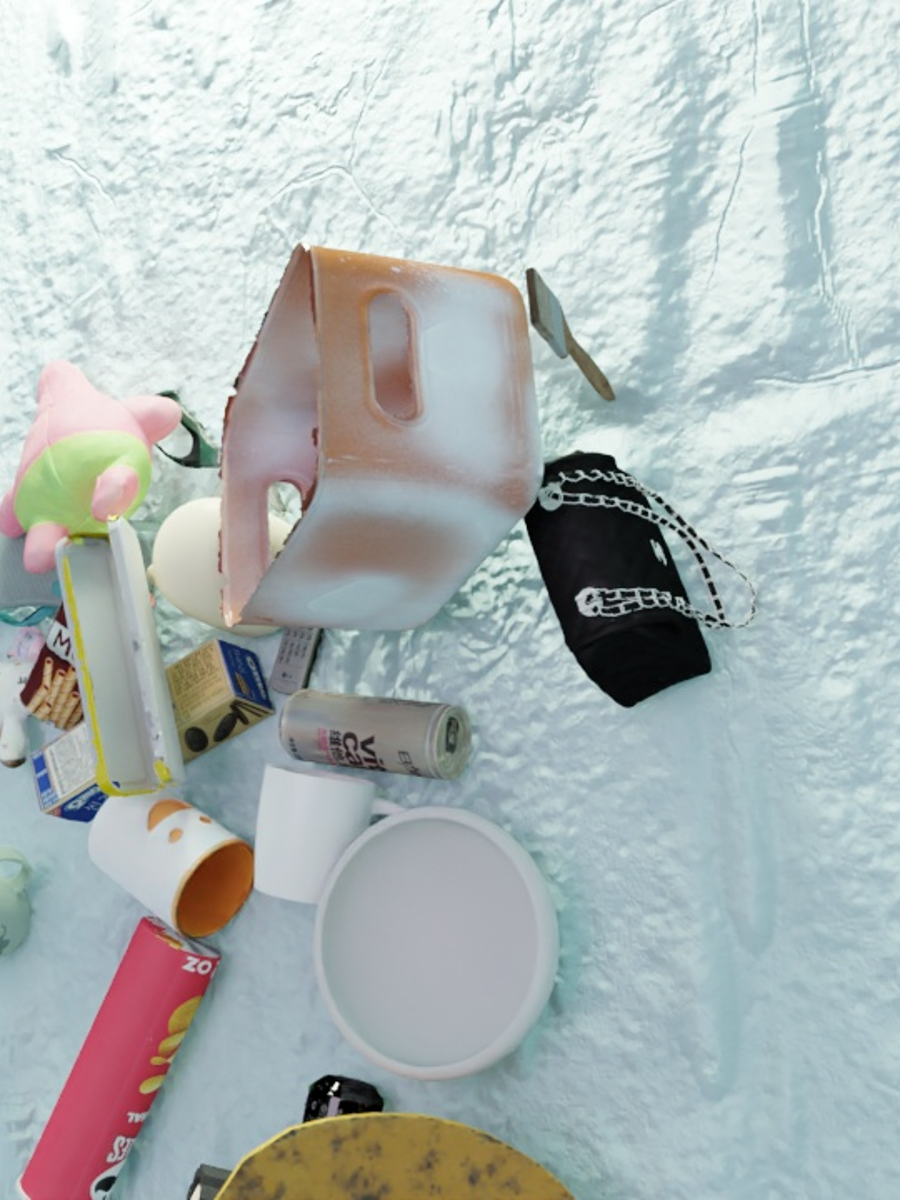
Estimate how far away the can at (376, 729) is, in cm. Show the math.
Endpoints: (278, 723), (472, 744)
Real span ≈ 14.0 cm
Span in pixels = √((472 - 278)² + (744 - 723)²) = 195 px
Focal length ≈ 1530 px
Distance = focal length · real span / span in pixels = 1530 · 14.0 / 195 = 109.8 cm
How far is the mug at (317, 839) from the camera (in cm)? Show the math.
Endpoints: (257, 808), (402, 808)
Real span ≈ 10.4 cm
Span in pixels = 402 - 257 = 145 px
Distance = focal length · real span / span in pixels = 1530 · 10.4 / 145 = 109.7 cm
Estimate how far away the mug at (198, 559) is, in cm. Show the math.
Endpoints: (151, 550), (281, 550)
Real span ≈ 10.1 cm
Span in pixels = 281 - 151 = 130 px
Distance = focal length · real span / span in pixels = 1530 · 10.1 / 130 = 118.9 cm
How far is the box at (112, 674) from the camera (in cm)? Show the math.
Endpoints: (94, 537), (143, 794)
Real span ≈ 19.7 cm
Span in pixels = √((143 - 94)² + (794 - 537)²) = 262 px
Distance = focal length · real span / span in pixels = 1530 · 19.7 / 262 = 115.0 cm
